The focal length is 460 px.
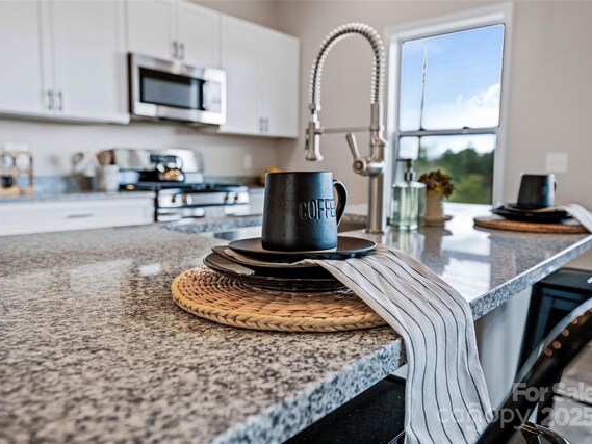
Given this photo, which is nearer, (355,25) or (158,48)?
(355,25)

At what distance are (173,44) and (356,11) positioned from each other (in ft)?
5.41

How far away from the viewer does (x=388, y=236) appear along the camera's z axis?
1.25m

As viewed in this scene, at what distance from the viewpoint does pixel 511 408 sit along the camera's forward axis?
49 centimetres

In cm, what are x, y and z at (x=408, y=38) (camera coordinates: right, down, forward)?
(93, -151, 381)

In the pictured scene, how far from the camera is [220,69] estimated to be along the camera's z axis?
12.3 feet

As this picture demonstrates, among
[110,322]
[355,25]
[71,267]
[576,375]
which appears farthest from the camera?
[576,375]

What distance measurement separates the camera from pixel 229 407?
1.07 ft

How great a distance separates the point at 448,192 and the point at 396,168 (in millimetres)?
2344

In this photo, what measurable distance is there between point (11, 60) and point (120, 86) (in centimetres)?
67

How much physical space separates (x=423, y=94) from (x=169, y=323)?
146 inches

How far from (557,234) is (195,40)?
122 inches

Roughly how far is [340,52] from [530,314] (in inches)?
125

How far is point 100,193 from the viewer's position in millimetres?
2869

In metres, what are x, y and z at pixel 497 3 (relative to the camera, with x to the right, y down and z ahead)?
(1.42, -1.53, 3.25)

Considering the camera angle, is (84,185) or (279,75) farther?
(279,75)

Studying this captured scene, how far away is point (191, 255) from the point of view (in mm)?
929

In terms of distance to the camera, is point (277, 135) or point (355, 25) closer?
point (355, 25)

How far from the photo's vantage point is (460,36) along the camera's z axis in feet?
11.7

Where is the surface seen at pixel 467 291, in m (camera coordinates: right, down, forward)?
(0.25, 0.10, 0.67)

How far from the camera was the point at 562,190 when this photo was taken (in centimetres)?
304

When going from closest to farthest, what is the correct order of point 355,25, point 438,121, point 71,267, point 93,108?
point 71,267
point 355,25
point 93,108
point 438,121

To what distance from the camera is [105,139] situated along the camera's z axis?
11.4 ft
